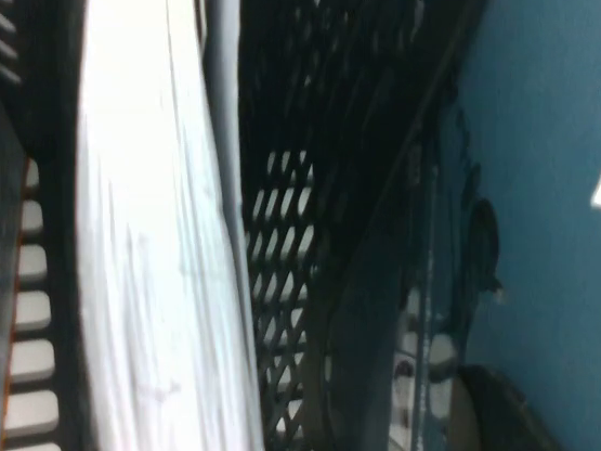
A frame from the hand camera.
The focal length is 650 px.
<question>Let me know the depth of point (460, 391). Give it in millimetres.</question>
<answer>105 mm.</answer>
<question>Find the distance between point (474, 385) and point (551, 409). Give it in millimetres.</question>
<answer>13 mm.</answer>
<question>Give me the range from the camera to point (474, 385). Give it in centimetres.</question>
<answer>10.1 cm.</answer>
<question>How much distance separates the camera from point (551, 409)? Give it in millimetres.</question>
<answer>91 mm.</answer>
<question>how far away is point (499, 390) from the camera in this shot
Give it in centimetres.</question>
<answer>9.6 cm.</answer>
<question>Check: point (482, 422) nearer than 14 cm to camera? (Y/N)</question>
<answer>Y.</answer>
